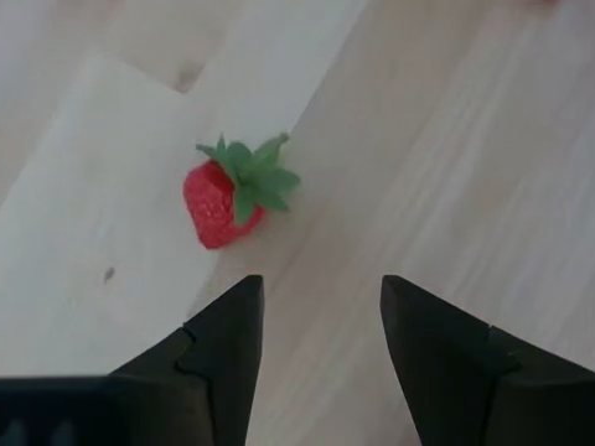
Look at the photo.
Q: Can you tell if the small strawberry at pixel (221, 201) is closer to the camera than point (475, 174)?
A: yep
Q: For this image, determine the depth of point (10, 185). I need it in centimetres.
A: 16.8cm.
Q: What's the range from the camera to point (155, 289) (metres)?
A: It's 0.167m away.
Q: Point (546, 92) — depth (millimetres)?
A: Maybe 171mm.
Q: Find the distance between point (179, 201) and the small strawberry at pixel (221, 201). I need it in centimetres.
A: Straight line: 3.8cm.
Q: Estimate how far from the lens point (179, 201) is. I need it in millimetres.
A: 168mm, roughly.
